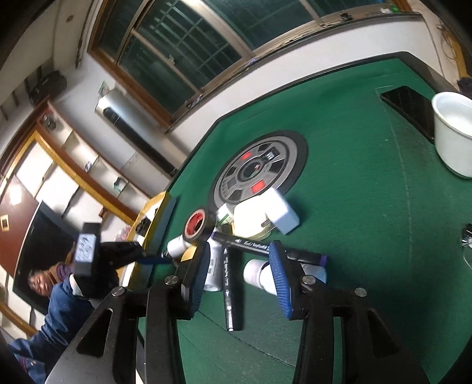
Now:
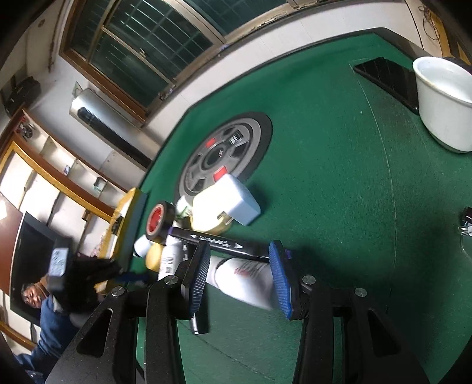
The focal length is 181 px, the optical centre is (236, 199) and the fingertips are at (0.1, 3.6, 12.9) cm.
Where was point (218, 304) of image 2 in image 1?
[257, 303]
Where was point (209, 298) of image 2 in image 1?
[247, 297]
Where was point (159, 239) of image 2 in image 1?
[196, 242]
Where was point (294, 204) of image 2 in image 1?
[328, 218]
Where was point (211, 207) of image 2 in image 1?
[254, 216]
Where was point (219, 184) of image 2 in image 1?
[264, 195]
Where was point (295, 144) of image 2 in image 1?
[329, 164]
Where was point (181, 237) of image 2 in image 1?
[225, 241]
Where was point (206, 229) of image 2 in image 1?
[249, 236]
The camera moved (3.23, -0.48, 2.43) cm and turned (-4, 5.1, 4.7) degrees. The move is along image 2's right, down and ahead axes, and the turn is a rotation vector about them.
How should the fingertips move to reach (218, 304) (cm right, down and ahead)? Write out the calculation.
In image 1: (257, 303)
Lens distortion: too large to triangulate
Depth ≈ 16.3 cm
Right of the camera ≈ -1.8 cm
Down from the camera ≈ 10.7 cm
Offset = (right, down, depth) − fingertips = (-1.8, 10.7, 16.3) − (0.1, 3.6, 12.9) = (-1.9, 7.1, 3.4) cm
Between the fingers? no
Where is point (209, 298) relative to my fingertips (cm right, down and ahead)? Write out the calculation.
In image 1: (247, 297)
Lens distortion: too large to triangulate
Depth ≈ 17.3 cm
Right of the camera ≈ -3.0 cm
Down from the camera ≈ 10.6 cm
Offset = (right, down, depth) − fingertips = (-3.0, 10.6, 17.3) − (0.1, 3.6, 12.9) = (-3.1, 7.0, 4.4) cm
Between the fingers? no
